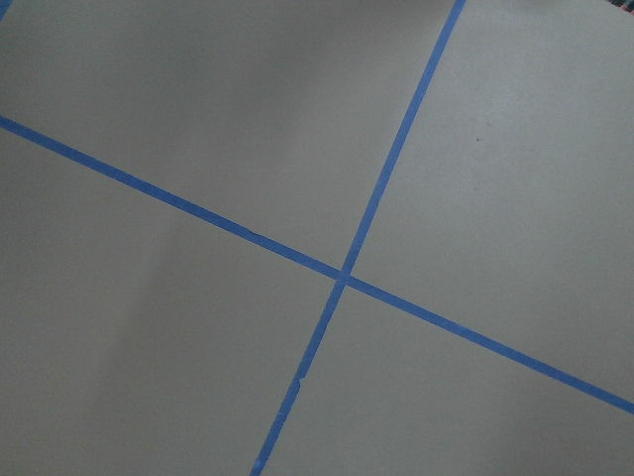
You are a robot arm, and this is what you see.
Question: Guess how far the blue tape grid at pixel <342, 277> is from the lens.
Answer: 44.1 cm

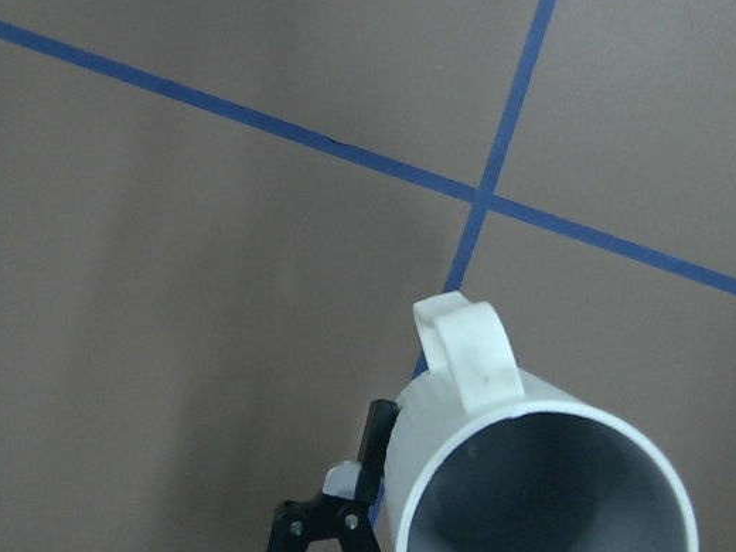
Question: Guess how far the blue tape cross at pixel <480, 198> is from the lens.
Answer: 40.6 cm

